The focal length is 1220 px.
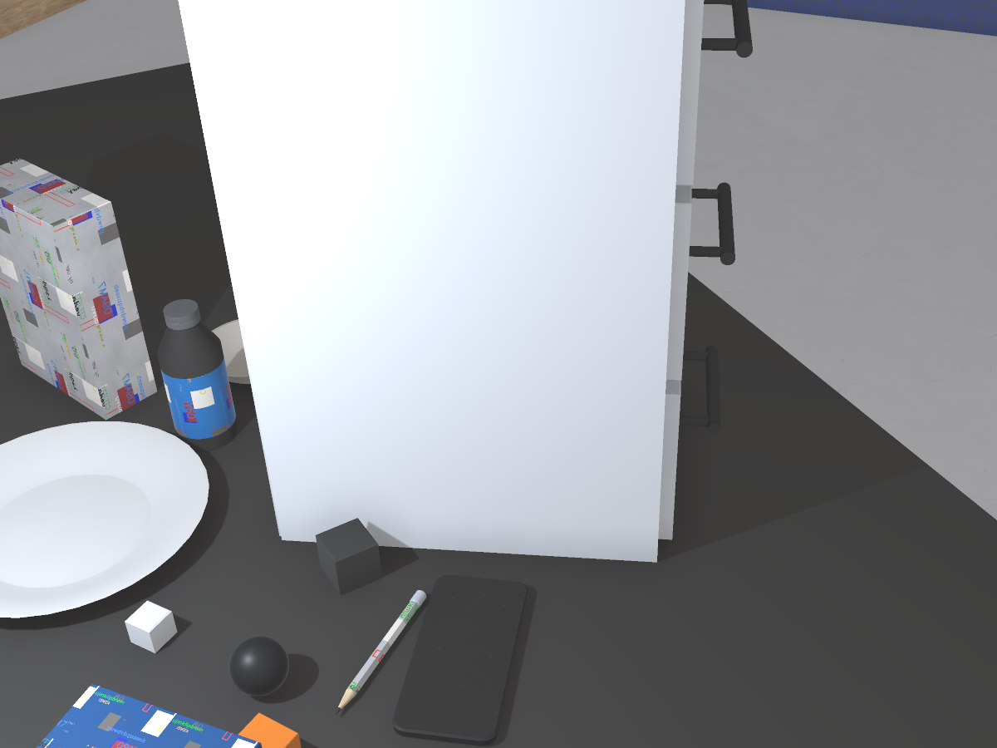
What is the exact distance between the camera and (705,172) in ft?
9.559

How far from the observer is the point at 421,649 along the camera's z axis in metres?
0.910

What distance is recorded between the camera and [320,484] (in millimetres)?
984

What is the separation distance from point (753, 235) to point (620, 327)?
1.869 metres

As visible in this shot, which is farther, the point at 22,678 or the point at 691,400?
the point at 691,400

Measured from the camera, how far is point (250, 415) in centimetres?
117.2

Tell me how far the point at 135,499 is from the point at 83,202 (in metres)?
0.268

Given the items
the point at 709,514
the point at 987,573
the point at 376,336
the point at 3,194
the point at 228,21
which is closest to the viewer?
the point at 228,21

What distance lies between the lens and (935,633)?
0.914m

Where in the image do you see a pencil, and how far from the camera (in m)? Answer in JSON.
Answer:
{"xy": [382, 648], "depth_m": 0.911}

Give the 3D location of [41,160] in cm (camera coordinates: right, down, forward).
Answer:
(-62.3, -29.0, 166.8)

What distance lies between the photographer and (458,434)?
937 mm

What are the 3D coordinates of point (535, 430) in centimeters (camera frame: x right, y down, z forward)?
(2.8, 4.3, 92.6)

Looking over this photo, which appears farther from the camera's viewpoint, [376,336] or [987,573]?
[987,573]

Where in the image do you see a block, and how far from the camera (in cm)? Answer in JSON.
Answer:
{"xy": [151, 627], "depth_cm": 91.6}

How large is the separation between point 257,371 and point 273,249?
0.361ft

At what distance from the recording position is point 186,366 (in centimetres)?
107.4

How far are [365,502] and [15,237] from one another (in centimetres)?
42.4

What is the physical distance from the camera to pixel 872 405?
2139 millimetres
